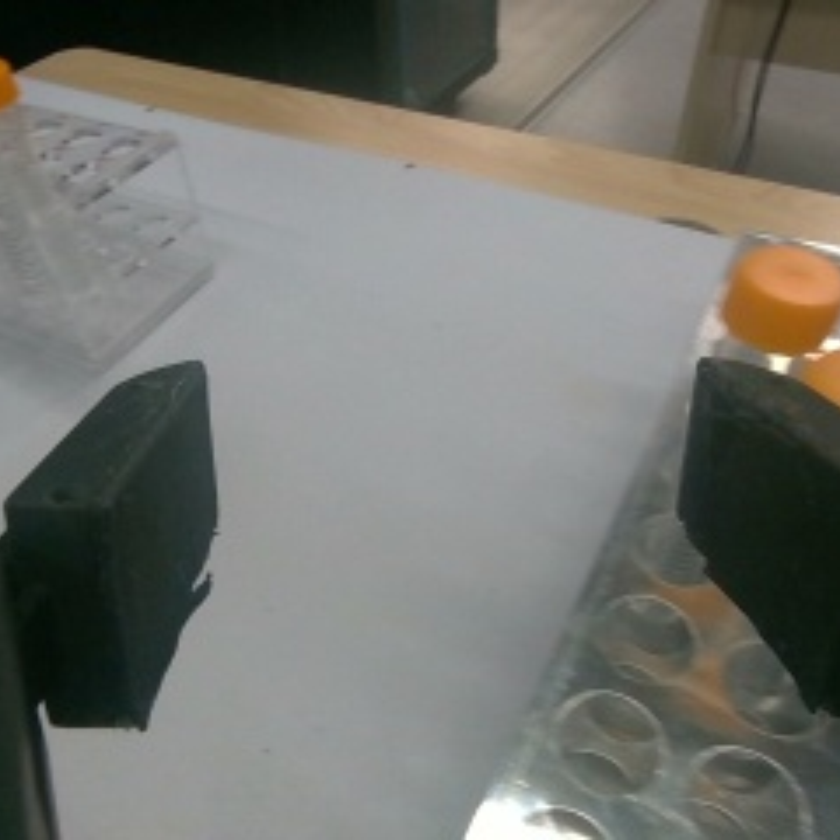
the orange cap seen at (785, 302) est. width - 19 millimetres
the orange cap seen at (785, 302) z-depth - 135 millimetres
